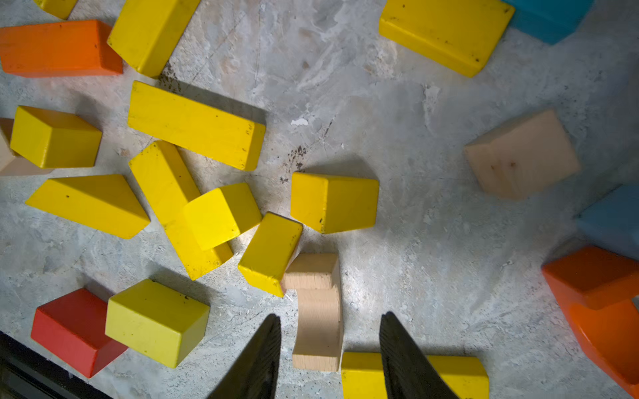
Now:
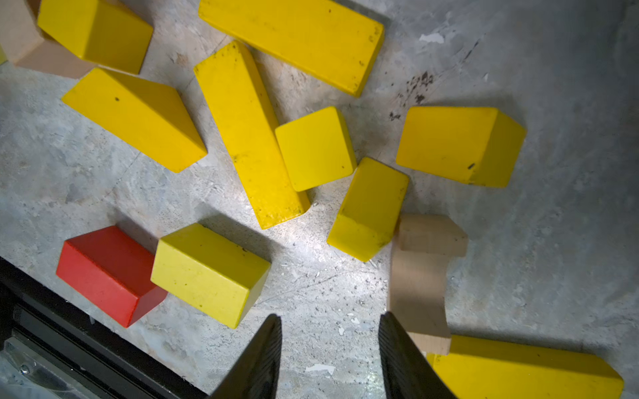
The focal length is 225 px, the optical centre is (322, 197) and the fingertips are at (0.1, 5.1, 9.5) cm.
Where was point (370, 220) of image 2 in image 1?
[264, 266]
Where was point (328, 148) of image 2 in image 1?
[220, 217]
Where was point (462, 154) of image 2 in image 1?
[315, 212]
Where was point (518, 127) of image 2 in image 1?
[368, 181]
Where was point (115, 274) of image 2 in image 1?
[78, 332]
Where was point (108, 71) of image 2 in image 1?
[58, 179]
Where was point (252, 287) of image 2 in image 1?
[185, 331]
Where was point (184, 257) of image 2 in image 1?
[128, 312]
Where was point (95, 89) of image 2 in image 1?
[50, 191]
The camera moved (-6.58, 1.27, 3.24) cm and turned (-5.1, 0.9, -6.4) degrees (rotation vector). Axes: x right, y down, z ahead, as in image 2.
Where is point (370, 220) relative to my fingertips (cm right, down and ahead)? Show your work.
Same point in image 1: (264, 266)
Lens distortion: small
With the camera's turn undone = (264, 266) rotated by (5.1, -0.9, 6.4) degrees = (255, 238)
Disparity in x = 255 - 370 = -115 px
Pixels from centre = 255 - 322 = -67 px
Depth = (focal length * move right - pixels from centre * move ahead) / disparity = (225 * (-6.58) - (-67) * 3.24) / (-115) = (-1480.5 - (-217.08)) / (-115) = -1263.42 / (-115) = 11.0 cm
Right of the camera = (x - centre x) * depth / focal length = (370 - 322) * 11.0 / 225 = 2.3 cm
Down from the camera = (y - centre y) * depth / focal length = (220 - 197) * 11.0 / 225 = 1.1 cm
From the fingertips = (right, down, depth) - fingertips = (2.3, 1.1, 11.0) - (0.1, 5.1, 9.5) = (2.2, -4.0, 1.5) cm
If I closed now, would that point be between the fingertips? no
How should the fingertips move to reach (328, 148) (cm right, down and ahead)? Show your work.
Same point in image 1: (220, 217)
Lens distortion: small
With the camera's turn undone = (220, 217) rotated by (5.1, -0.9, 6.4) degrees = (215, 185)
Disparity in x = 215 - 328 = -113 px
Pixels from centre = 215 - 322 = -107 px
Depth = (focal length * move right - pixels from centre * move ahead) / disparity = (225 * (-6.58) - (-107) * 3.24) / (-113) = (-1480.5 - (-346.68)) / (-113) = -1133.82 / (-113) = 10.0 cm
Right of the camera ≈ 0.3 cm
Down from the camera ≈ -2.0 cm
From the fingertips = (right, down, depth) - fingertips = (0.3, -2.0, 10.0) - (0.1, 5.1, 9.5) = (0.2, -7.1, 0.5) cm
If I closed now, would that point be between the fingertips? no
